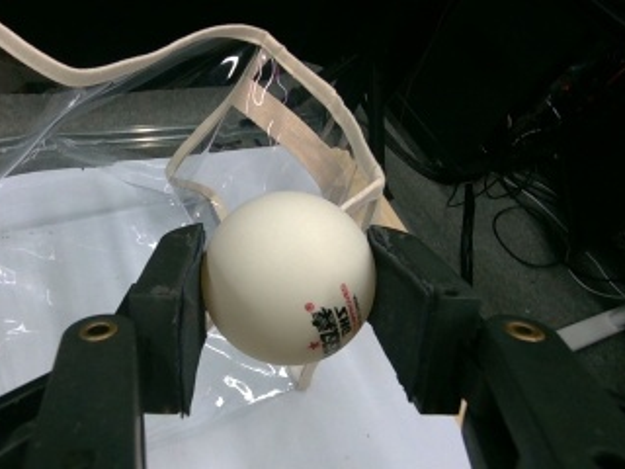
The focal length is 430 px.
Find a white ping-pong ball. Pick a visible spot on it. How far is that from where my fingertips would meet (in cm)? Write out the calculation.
Where the fingertips would meet: pixel (284, 258), depth ~ 11.2 cm
White ping-pong ball: pixel (288, 274), depth ~ 8.2 cm
Forward = object depth - fingertip depth = 8.2 - 11.2 = -3.0 cm
Right of the fingertips ~ -0.2 cm
Down from the fingertips ~ 0.1 cm
Distance = sqrt(forward**2 + right**2 + down**2) = sqrt((-3.0)**2 + (-0.2)**2 + 0.1**2) = 3.0 cm
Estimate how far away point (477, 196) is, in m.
1.531
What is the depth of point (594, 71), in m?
1.390
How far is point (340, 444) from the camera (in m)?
0.327
